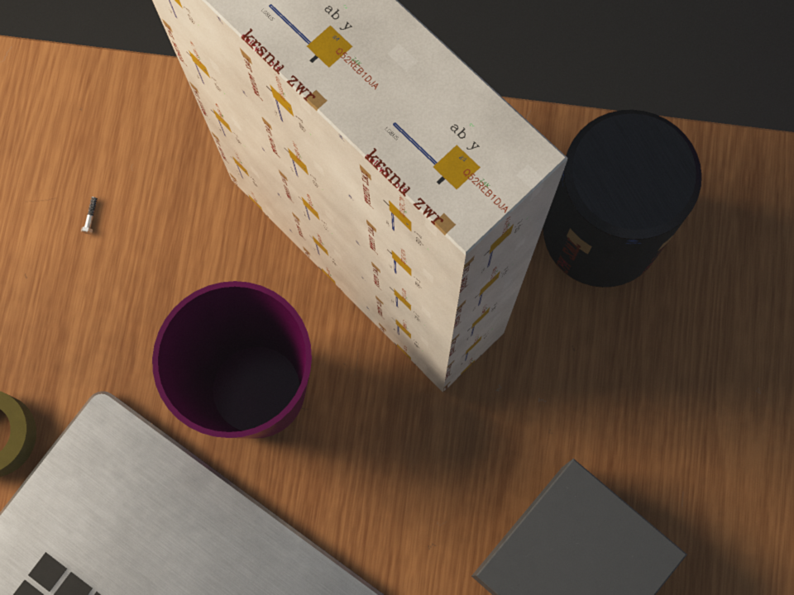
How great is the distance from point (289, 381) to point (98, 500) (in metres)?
0.131

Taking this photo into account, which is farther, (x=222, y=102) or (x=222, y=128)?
(x=222, y=128)

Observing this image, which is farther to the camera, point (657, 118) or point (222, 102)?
point (657, 118)

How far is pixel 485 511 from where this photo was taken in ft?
2.238

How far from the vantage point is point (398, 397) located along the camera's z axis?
70.0 cm

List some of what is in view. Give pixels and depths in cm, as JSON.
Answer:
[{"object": "box", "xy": [375, 160], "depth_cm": 41.8}, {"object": "bolt", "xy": [89, 216], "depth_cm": 72.5}]

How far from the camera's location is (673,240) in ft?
2.367

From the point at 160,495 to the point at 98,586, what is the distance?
6.1cm

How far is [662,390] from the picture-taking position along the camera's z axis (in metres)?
0.699

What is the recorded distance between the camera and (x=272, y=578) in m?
0.663

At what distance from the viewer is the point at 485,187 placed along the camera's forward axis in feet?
1.362

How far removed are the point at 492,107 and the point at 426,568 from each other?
341mm

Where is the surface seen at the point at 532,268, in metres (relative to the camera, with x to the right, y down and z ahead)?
(0.084, -0.018, 0.718)

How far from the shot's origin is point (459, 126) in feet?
1.381

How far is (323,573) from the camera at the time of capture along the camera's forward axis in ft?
2.175

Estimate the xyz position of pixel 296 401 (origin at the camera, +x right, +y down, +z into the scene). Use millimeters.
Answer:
(-52, 54, 596)

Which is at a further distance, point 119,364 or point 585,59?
point 585,59

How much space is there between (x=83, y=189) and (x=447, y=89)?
0.379 metres
